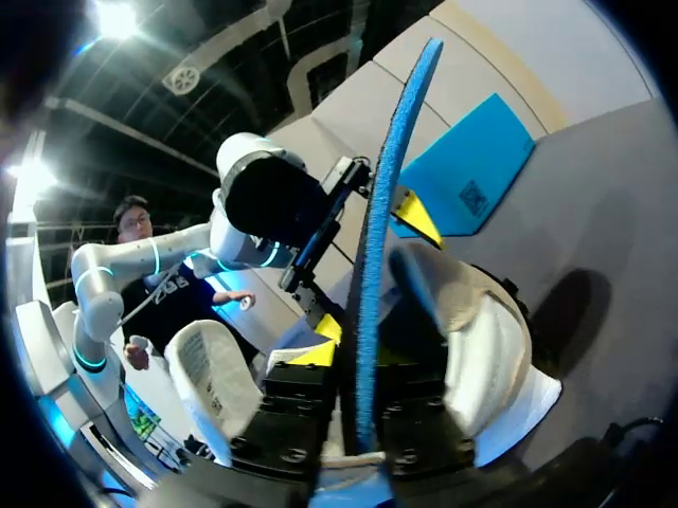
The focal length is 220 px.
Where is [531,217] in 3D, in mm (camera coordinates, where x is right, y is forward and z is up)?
(216, 205, 52)

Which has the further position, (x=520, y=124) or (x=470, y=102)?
(x=470, y=102)

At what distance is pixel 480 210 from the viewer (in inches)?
11.62

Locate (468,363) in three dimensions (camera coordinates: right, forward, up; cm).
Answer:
(4.4, 7.1, -4.0)

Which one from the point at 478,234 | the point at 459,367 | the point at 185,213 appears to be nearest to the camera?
the point at 459,367

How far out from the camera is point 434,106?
1503 mm

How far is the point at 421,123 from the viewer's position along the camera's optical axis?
1.594 meters

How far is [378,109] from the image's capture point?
160.3 centimetres

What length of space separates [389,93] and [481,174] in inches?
71.48

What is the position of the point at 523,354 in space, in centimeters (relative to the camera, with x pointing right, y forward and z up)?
(7.7, 7.3, -4.3)

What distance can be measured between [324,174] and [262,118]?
4401mm

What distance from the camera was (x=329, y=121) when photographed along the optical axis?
1707 millimetres

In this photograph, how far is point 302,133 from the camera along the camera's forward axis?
5.395ft

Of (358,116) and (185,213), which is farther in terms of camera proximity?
(185,213)

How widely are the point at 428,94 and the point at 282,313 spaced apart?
7.757 ft

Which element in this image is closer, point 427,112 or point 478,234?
point 478,234

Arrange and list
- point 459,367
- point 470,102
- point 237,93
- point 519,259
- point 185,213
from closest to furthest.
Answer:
point 459,367
point 519,259
point 470,102
point 237,93
point 185,213

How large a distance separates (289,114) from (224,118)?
182.5cm

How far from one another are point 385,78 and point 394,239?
174.9 cm

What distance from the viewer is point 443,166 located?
0.927ft

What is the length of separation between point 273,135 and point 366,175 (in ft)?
5.873

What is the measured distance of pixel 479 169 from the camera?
291 mm

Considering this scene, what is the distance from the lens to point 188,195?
15.142 feet
